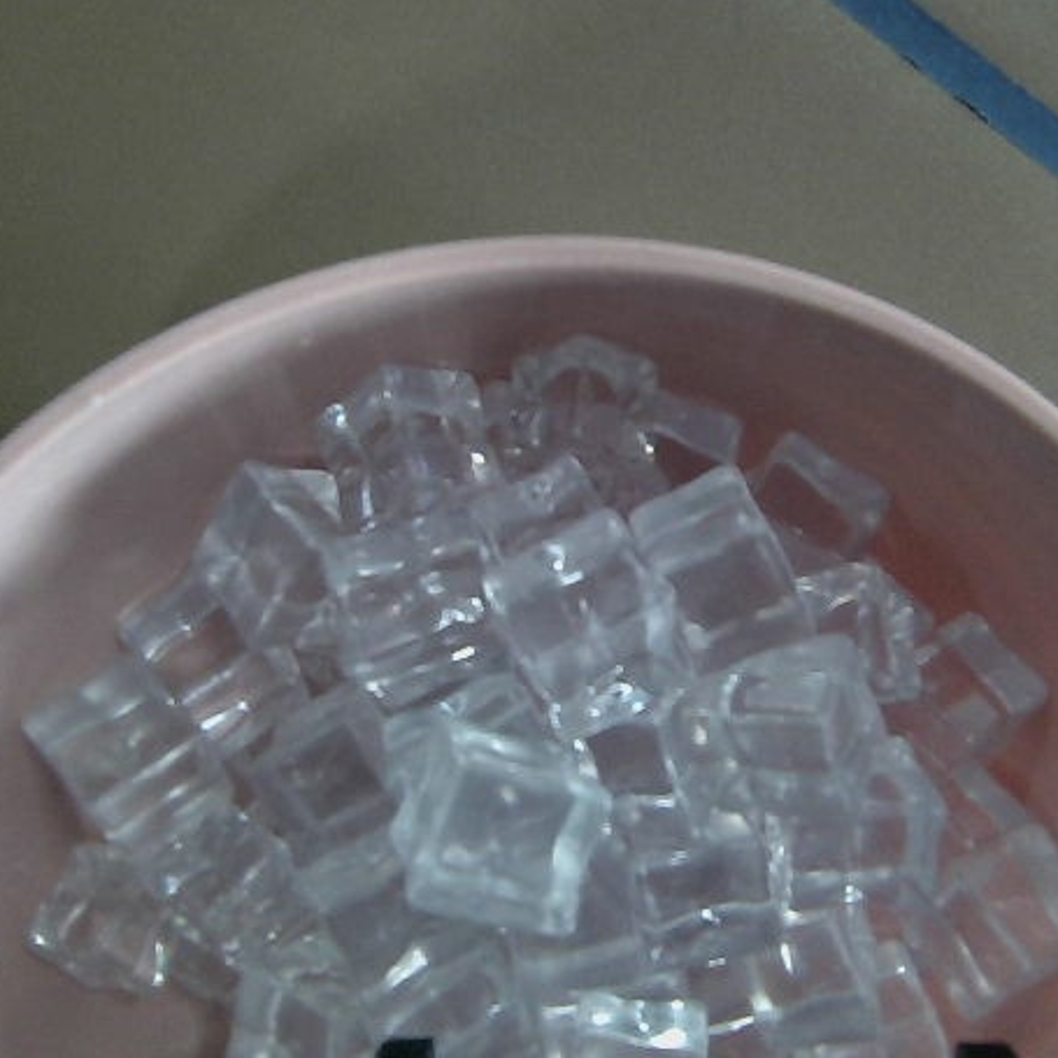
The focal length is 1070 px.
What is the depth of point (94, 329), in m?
0.215
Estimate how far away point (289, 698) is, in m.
0.177
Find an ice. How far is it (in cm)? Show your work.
Location: (703, 533)
Opposite edges: (679, 488), (760, 650)
Apparent size = sqrt((760 - 679)^2 + (650 - 488)^2) = 181 px
Real size ≈ 2.8 cm
Depth = focal length * real size / apparent size = 1070 * 2.8 / 181 = 16.6 cm
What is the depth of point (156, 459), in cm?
15.3
